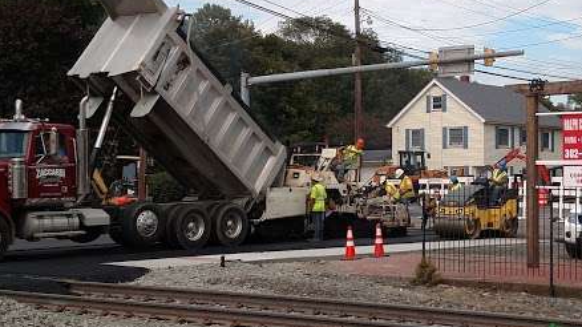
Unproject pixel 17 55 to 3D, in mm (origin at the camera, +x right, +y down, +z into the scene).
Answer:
(-9673, -3880, 39212)

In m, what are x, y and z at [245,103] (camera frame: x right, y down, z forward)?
(-1.03, -1.39, 24.47)

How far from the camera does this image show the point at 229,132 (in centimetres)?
2388

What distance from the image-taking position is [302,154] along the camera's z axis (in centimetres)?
2865

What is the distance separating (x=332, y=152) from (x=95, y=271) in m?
9.58

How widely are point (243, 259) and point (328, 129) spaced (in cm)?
5681

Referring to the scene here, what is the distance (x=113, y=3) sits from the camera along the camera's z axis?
22117mm

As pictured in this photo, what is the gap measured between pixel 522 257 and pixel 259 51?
185 ft

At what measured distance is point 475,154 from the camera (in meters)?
63.7

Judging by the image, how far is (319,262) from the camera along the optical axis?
21.1 m

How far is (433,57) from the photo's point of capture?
32.7m

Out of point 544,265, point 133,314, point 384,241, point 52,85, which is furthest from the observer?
point 52,85

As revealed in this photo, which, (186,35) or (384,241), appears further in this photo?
(384,241)

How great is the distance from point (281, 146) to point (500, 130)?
41266 mm

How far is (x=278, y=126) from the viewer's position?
212ft

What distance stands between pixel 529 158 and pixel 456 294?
308 cm

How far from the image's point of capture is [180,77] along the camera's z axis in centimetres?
2202

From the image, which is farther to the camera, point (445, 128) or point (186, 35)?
point (445, 128)

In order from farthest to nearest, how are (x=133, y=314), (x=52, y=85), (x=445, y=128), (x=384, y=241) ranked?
(x=445, y=128) → (x=52, y=85) → (x=384, y=241) → (x=133, y=314)

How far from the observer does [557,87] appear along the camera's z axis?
17.8m

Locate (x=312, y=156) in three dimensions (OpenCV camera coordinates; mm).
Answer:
(604, -196, 28486)

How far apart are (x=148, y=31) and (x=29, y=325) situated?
9.93m

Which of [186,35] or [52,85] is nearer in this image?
[186,35]
